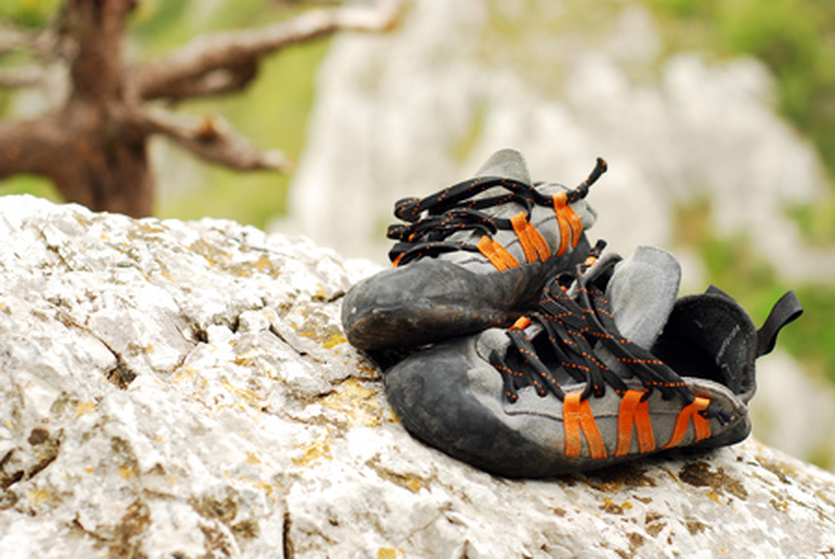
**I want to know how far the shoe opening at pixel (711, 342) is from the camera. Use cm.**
65.1 cm

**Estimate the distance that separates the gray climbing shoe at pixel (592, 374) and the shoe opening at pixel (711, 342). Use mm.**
101 mm

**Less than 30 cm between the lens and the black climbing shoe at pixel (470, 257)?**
No

